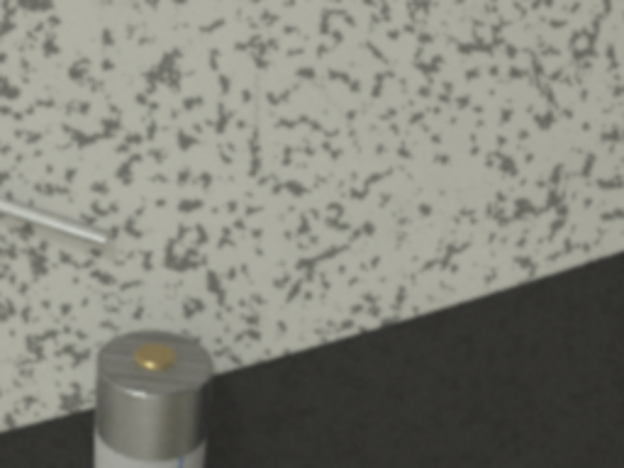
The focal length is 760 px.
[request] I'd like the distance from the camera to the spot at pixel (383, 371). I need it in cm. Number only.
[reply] 14.7
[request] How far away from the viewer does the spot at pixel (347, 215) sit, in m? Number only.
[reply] 0.134
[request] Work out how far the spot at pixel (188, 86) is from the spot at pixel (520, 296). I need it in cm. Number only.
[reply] 7.3
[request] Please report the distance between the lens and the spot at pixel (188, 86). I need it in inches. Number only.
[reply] 4.8
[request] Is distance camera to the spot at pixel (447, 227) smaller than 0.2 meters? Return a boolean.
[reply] true
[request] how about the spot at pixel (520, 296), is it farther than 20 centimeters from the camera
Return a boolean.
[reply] false
